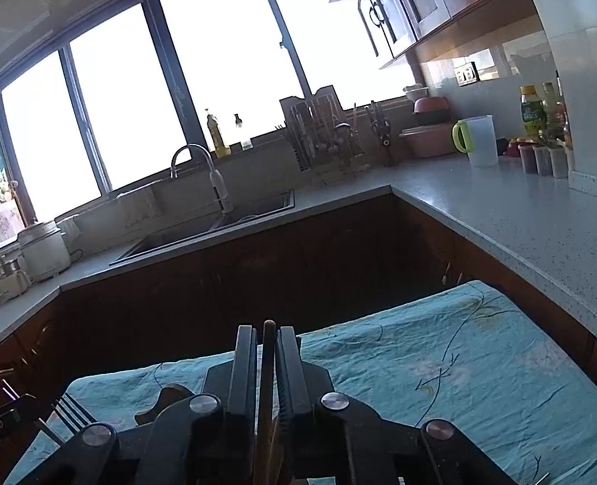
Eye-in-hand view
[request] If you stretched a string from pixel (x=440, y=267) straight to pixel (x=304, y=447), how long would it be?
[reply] 2.9 feet
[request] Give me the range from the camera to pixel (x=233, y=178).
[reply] 5.4 feet
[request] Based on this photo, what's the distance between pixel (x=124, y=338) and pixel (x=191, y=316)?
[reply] 1.2 feet
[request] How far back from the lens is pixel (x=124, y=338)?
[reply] 4.3 feet
